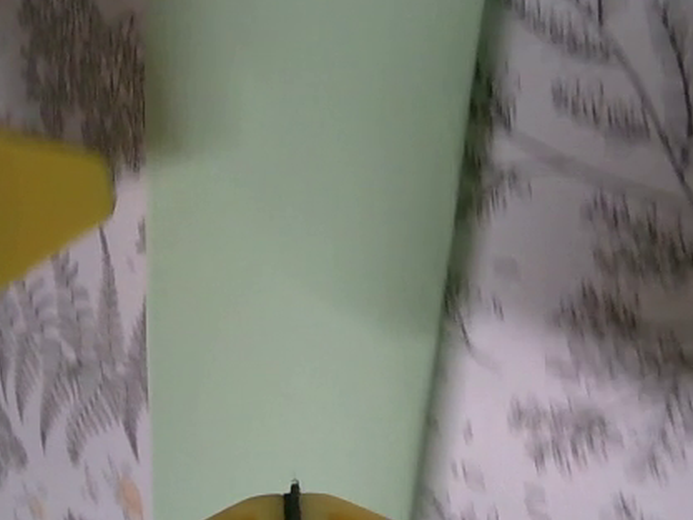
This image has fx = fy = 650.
Say the depth of the spot at column 349, row 108. Report lengths in inches.
Answer: 5.4
I'm trying to figure out if the spot at column 454, row 72 or the spot at column 286, row 250 is closer to the camera. Which?
Answer: spot at column 454, row 72
Is the separation between the spot at column 401, row 499 and the camera under 7 inches?
Answer: yes
What's the range from the camera to the spot at column 419, row 34 in inches?
Answer: 4.9
